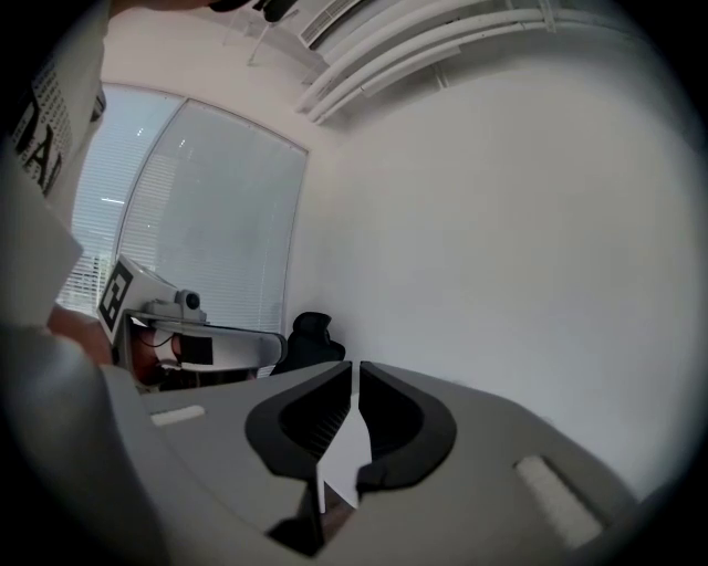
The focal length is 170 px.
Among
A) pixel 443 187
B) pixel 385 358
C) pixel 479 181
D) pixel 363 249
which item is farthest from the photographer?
pixel 363 249

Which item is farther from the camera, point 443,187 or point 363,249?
point 363,249

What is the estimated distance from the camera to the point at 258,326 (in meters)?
1.050

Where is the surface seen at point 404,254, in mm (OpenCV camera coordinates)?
(263, -144, 876)

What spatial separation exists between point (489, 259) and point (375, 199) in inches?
30.50

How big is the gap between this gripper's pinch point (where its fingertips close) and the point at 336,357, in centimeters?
86.1

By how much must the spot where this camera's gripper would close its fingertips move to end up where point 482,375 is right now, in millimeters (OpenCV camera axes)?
(544, 344, 443)

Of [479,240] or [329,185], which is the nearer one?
[479,240]

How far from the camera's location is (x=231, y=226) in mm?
896

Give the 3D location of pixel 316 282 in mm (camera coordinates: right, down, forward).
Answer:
(-314, 8, 1336)

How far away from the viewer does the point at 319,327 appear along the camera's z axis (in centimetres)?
98.6

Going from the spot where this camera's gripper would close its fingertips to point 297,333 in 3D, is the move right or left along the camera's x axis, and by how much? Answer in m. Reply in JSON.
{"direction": "left", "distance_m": 0.406}

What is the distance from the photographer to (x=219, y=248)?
2.807 feet

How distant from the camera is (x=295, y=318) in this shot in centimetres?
111.7

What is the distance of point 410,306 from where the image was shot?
2.707ft

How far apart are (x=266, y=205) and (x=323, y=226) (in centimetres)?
49.2

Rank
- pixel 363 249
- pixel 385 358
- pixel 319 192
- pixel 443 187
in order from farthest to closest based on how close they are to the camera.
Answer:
pixel 319 192 → pixel 363 249 → pixel 385 358 → pixel 443 187

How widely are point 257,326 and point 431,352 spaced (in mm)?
1097

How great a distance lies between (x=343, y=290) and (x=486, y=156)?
115.5 centimetres

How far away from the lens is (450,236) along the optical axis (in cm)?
70.8

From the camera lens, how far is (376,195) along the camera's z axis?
1.046m

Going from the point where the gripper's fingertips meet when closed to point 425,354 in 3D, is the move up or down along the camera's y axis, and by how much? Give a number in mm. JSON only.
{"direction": "down", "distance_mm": 303}

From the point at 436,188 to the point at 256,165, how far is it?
1.203 meters

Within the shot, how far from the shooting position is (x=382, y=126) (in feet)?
3.476

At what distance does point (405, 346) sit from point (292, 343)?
30.42 inches

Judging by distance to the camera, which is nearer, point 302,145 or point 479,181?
point 479,181

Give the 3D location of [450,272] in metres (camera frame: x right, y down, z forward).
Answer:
(0.434, -0.041, 0.701)
